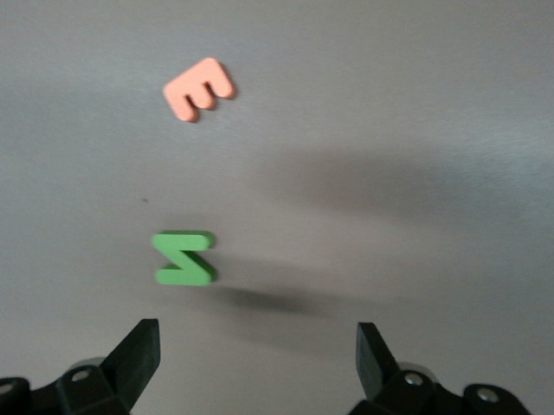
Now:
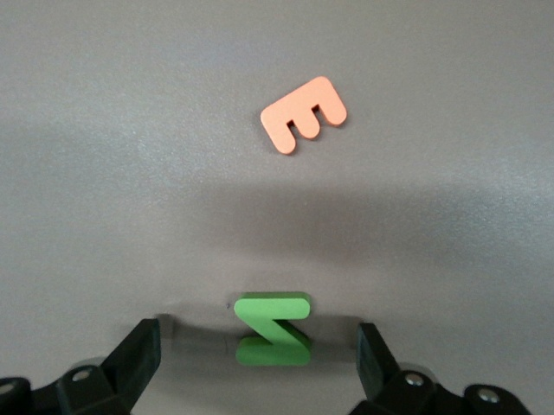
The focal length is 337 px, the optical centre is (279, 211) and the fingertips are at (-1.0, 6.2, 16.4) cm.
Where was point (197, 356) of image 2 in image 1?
[129, 276]
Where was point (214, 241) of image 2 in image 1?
[138, 189]
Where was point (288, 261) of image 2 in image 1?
[194, 206]
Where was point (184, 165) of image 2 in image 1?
[113, 129]
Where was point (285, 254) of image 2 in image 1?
[191, 200]
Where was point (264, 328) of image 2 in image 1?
[175, 257]
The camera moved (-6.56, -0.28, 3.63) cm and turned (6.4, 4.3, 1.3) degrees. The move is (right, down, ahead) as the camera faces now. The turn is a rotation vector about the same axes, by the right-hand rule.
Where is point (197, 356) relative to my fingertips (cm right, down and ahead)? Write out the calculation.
Match in image 1: (129, 276)
Lens distortion: small
Corrected for the turn = (129, 276) rotated by (-6.4, -4.3, -1.3) degrees = (95, 323)
Shift in x = 95 − 197 = -102 px
Pixels from centre = 95 − 279 = -184 px
Depth = (focal length × move right − pixels from centre × move ahead) / shift = (337 × (-6.56) − (-184) × 3.63) / (-102) = (-2210.72 − (-667.92)) / (-102) = -1542.8 / (-102) = 15.1 cm
Right of the camera = (x − centre x) × depth / focal length = (197 − 279) × 15.1 / 337 = -3.7 cm
Down from the camera = (y − centre y) × depth / focal length = (356 − 211) × 15.1 / 337 = 6.5 cm
Offset = (right, down, depth) − fingertips = (-3.7, 6.5, 15.1) − (-1.0, 6.2, 16.4) = (-2.7, 0.3, -1.3) cm
Between the fingers? maybe
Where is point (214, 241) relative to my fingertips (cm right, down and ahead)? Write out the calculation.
Match in image 1: (138, 189)
Lens distortion: small
Corrected for the turn = (138, 189) rotated by (-6.4, -4.3, -1.3) degrees = (107, 230)
Shift in x = 107 − 214 = -107 px
Pixels from centre = 107 − 279 = -172 px
Depth = (focal length × move right − pixels from centre × move ahead) / shift = (337 × (-6.56) − (-172) × 3.63) / (-107) = (-2210.72 − (-624.36)) / (-107) = -1586.36 / (-107) = 14.8 cm
Right of the camera = (x − centre x) × depth / focal length = (214 − 279) × 14.8 / 337 = -2.9 cm
Down from the camera = (y − centre y) × depth / focal length = (241 − 211) × 14.8 / 337 = 1.3 cm
Offset = (right, down, depth) − fingertips = (-2.9, 1.3, 14.8) − (-1.0, 6.2, 16.4) = (-1.9, -4.9, -1.6) cm
Between the fingers? no
